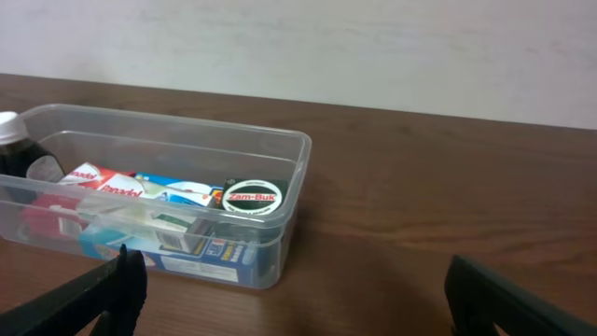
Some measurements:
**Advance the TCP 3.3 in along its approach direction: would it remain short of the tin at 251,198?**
yep

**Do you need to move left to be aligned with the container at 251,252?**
yep

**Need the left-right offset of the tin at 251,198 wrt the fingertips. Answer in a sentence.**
The side-to-side move that centers the gripper on the tin at 251,198 is 1.7 in left.

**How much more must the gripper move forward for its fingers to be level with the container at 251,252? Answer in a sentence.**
The remaining forward travel before the fingers are even with the container at 251,252 is 4.7 in.

